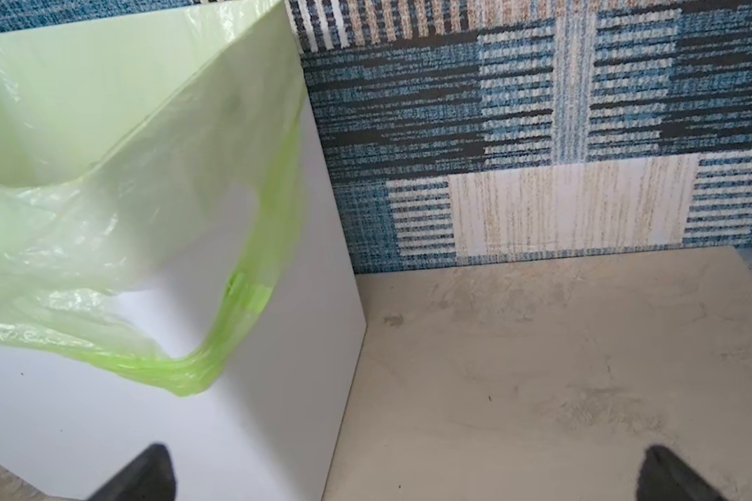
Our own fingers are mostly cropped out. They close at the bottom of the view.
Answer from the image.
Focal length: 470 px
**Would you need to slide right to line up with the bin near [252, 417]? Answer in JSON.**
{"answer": false}

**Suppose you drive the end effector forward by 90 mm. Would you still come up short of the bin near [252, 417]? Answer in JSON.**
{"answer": true}

